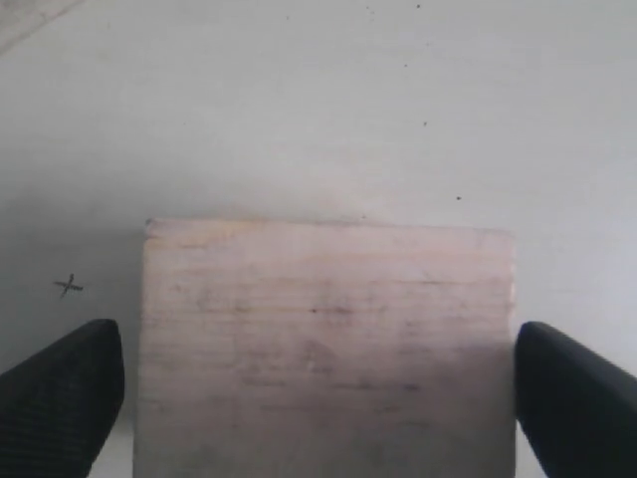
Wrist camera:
Query: Which object has the greater depth, the small pen cross at (69,287) or the cube at (328,340)?
Result: The small pen cross sits farther back.
Query: Which object has the greater depth, the spot at (34,52) or the spot at (469,283)?
Result: The spot at (34,52) sits farther back.
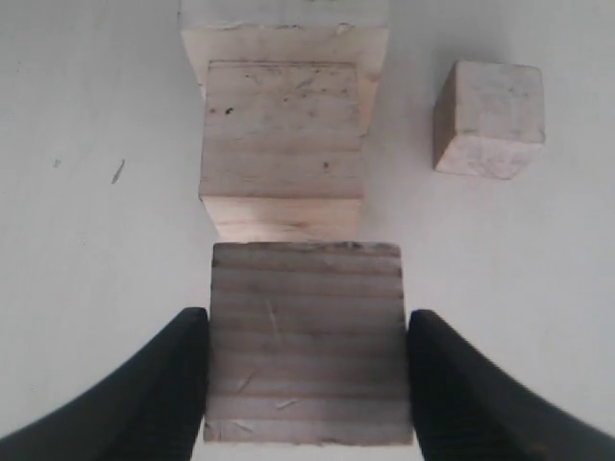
Query: Which object has the greater depth, the spot at (422,190) or the held cube at (306,340)?
Result: The spot at (422,190) sits farther back.
Query: Which object has the greater depth, the spot at (412,120) or the spot at (146,442)?
Result: The spot at (412,120) sits farther back.
